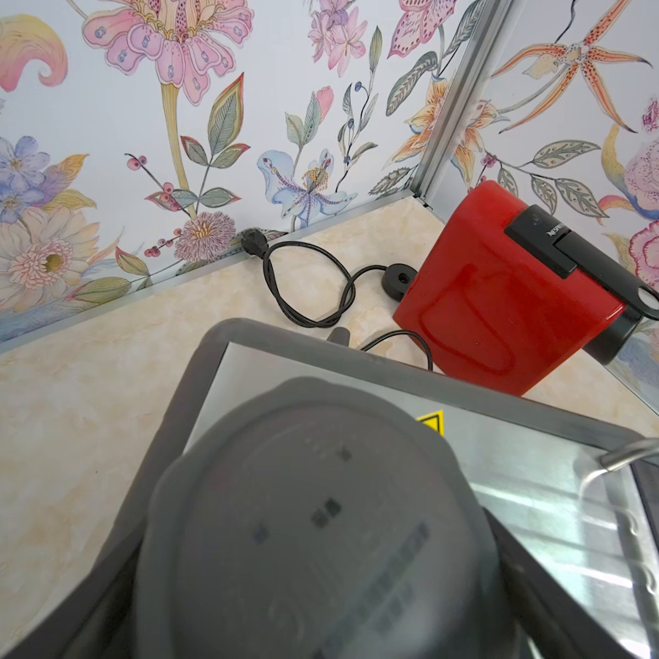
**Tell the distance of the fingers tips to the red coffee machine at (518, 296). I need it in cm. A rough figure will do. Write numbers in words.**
Thirty-six centimetres.

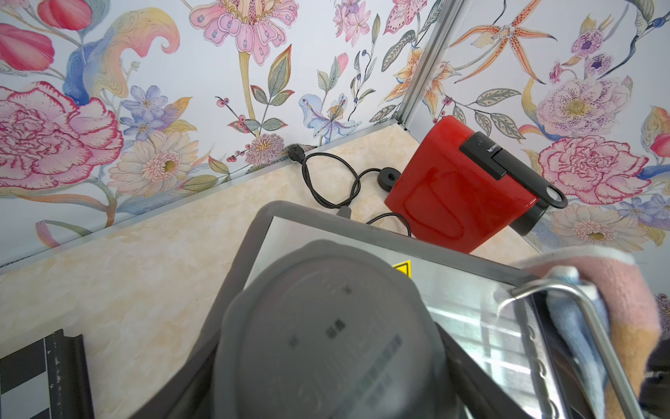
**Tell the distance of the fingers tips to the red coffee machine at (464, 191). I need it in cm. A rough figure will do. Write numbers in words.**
Thirty-six centimetres.

